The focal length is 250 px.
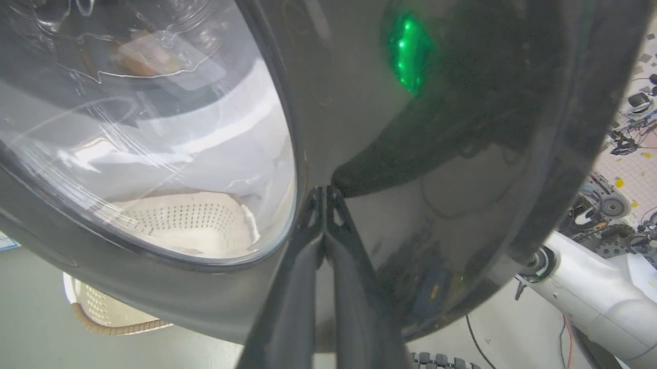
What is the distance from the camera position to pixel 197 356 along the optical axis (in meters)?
0.476

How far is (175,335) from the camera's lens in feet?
1.571

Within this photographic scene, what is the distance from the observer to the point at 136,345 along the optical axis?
1.451ft

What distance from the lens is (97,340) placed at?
0.419 m

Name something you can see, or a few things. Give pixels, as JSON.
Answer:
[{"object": "half-open washing machine door", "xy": [461, 153]}]
